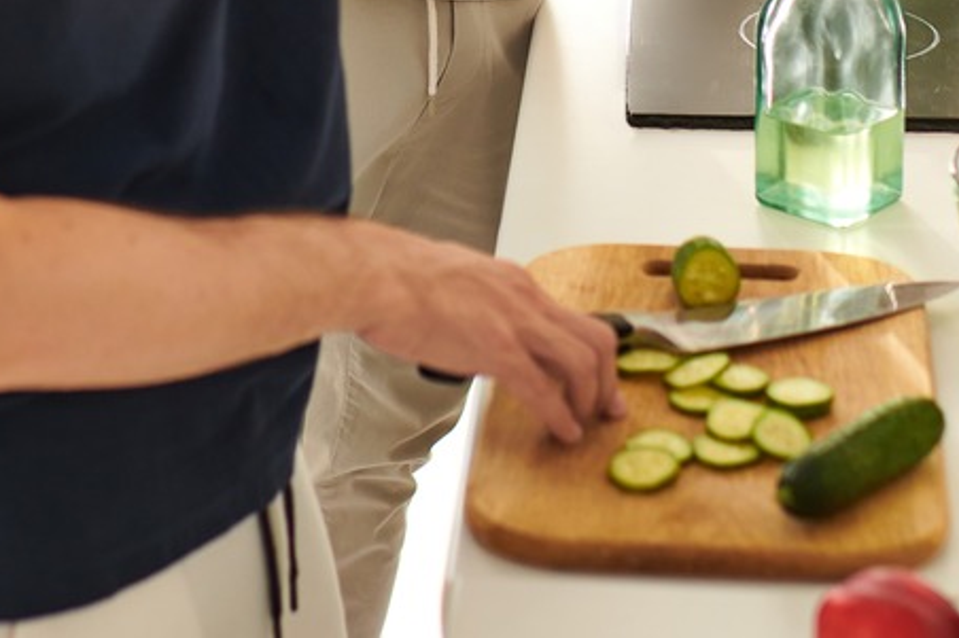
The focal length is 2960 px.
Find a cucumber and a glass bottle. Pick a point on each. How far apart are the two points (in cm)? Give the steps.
Cucumber: at (860, 456), depth ~ 151.4 cm
Glass bottle: at (832, 77), depth ~ 186.3 cm
Difference in the image plane ~ 20.8 cm
Depth difference = 186.3 - 151.4 = 34.9 cm
Distance = sqrt(difference in the image plane**2 + depth difference**2) = sqrt(20.8**2 + 34.9**2) = 40.6 cm
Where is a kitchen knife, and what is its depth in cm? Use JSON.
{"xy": [762, 319], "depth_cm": 168.1}
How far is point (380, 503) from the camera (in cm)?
243.5
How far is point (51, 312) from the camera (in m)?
1.393
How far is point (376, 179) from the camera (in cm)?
229.1
